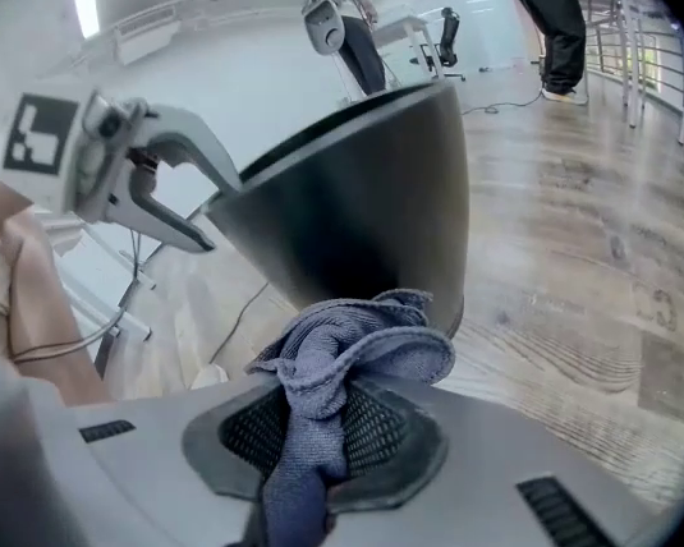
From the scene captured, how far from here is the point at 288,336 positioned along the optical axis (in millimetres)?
105

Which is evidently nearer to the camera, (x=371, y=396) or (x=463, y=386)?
(x=371, y=396)

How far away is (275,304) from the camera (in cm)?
40.0

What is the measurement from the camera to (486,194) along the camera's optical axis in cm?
36.3

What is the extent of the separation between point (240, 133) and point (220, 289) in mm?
3234

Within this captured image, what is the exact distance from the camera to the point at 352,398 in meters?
0.086

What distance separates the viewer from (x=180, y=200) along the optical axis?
2238 millimetres

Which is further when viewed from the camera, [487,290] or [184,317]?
[184,317]

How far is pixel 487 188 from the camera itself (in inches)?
14.74

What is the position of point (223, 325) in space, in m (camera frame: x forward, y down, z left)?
(0.423, 0.132, 0.297)

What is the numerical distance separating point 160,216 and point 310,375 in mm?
159

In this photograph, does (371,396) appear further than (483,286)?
No

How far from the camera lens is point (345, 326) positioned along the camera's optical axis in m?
0.103

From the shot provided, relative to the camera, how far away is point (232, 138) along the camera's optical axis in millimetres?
2395

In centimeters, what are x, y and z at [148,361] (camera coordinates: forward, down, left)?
(46.3, 32.5, 68.9)

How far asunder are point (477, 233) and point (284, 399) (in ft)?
1.261

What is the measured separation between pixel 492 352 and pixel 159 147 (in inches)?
15.47

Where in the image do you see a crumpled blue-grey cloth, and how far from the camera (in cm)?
[347, 357], 8.7 cm
